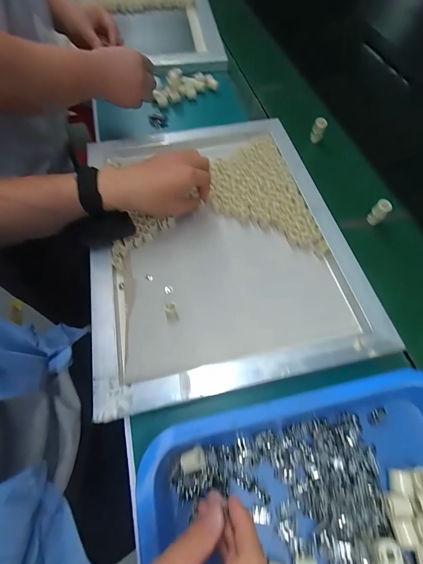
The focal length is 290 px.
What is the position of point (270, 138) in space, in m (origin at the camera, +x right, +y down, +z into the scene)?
(0.111, -0.270, 0.543)

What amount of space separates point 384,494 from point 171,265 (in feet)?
1.22

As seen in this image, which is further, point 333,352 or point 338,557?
point 333,352

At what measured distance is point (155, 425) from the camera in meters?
0.32

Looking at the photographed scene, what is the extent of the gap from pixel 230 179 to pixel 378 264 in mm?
300

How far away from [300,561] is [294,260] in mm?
334

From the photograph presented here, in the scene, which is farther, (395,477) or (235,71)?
(235,71)

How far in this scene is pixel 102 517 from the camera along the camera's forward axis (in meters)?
0.46

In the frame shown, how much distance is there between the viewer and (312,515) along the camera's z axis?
27.7cm

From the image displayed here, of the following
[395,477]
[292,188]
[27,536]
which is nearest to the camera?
[395,477]

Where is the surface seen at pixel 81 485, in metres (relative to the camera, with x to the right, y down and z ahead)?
(-0.212, 0.332, 0.470)

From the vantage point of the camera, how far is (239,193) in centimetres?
46.6

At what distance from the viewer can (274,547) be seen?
266 millimetres

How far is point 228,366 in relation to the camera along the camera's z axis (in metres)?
0.34

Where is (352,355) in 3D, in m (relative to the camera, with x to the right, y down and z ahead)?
(0.168, 0.088, 0.342)

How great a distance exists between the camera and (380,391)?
0.31 meters

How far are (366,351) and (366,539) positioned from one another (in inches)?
6.97

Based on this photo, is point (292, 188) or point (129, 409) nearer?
point (129, 409)

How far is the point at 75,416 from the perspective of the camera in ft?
1.43

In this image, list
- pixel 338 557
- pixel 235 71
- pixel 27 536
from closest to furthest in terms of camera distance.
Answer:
1. pixel 338 557
2. pixel 27 536
3. pixel 235 71

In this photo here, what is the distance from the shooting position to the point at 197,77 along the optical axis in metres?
0.67

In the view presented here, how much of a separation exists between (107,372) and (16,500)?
5.83 inches

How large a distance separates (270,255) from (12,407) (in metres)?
0.39
